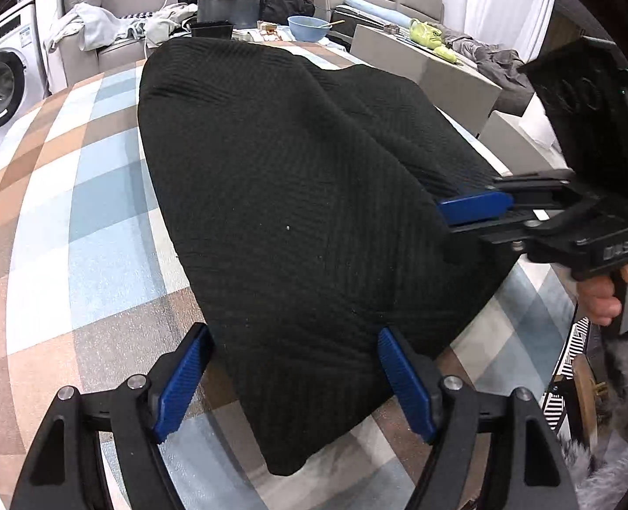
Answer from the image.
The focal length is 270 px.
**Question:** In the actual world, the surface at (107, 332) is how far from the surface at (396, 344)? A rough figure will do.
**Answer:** 16 cm.

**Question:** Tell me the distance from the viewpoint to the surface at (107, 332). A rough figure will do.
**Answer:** 12 cm.

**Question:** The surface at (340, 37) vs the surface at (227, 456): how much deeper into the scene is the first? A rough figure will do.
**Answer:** 166 cm.

